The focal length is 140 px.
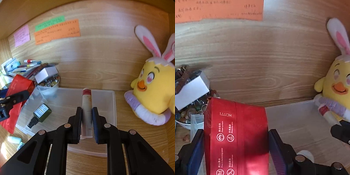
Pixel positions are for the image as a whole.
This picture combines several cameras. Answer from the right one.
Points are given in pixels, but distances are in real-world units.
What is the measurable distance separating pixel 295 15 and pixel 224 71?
210mm

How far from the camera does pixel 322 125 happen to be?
265mm

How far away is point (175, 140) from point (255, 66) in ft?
0.805

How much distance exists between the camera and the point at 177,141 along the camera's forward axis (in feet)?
0.726

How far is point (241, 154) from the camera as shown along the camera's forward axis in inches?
3.58

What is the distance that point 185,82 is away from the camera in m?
0.200

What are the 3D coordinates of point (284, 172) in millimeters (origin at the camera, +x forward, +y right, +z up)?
(70, 16, -51)

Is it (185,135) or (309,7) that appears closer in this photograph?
(185,135)

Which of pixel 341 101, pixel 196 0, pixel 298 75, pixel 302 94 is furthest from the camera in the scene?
pixel 302 94

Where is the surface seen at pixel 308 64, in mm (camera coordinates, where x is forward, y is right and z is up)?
(359, 131, 64)

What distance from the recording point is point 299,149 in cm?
25.8

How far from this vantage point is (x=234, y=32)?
0.254 meters

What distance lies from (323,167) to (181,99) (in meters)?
0.234

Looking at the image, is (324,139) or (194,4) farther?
(324,139)

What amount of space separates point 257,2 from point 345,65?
24.9cm

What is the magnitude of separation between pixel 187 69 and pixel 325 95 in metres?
0.337

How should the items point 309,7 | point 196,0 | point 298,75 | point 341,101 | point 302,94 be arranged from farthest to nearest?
point 302,94 → point 298,75 → point 341,101 → point 309,7 → point 196,0

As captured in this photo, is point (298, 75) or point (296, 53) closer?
point (296, 53)

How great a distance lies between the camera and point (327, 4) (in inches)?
10.63

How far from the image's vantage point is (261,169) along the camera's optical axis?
0.093 m

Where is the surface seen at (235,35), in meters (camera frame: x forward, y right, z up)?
(0.258, -0.052, 0.107)

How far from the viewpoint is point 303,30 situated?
11.73 inches

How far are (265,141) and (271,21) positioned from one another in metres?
0.243
